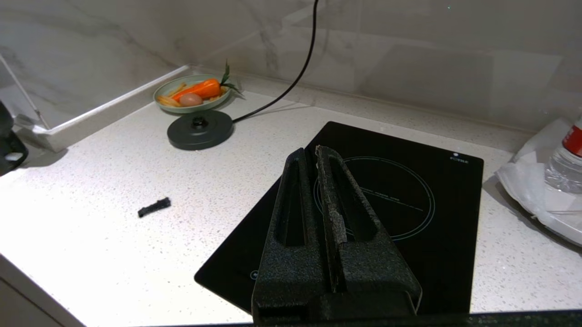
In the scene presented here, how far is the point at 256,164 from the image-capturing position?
0.553 m

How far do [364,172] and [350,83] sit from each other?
0.240 metres

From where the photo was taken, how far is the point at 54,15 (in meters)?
0.553

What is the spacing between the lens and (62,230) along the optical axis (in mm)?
451

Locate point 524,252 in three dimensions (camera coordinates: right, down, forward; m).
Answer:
(0.312, 0.115, 0.389)

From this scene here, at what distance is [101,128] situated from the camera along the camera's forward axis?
0.675 metres

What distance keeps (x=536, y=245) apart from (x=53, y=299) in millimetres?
634

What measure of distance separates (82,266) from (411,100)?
0.635 m

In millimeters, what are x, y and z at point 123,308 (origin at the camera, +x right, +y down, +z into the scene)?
(-202, 171, 353)

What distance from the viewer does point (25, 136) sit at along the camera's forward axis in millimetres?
621

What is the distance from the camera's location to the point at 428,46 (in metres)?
0.535

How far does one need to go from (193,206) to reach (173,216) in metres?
0.033

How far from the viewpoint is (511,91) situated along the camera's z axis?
509 mm

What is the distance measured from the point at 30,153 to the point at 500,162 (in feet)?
3.036

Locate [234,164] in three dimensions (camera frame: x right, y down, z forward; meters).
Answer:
(-0.107, -0.003, 0.556)

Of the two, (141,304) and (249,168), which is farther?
(249,168)

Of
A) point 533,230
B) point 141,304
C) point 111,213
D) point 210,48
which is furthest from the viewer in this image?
point 210,48

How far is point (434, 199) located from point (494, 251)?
0.105 meters

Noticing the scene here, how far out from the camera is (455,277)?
0.363 m

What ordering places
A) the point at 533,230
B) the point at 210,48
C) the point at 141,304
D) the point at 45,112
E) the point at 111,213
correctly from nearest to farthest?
the point at 141,304 < the point at 533,230 < the point at 111,213 < the point at 45,112 < the point at 210,48

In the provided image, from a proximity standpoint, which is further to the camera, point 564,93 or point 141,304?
point 564,93

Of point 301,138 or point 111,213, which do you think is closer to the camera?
point 111,213

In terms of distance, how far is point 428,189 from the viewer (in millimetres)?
479
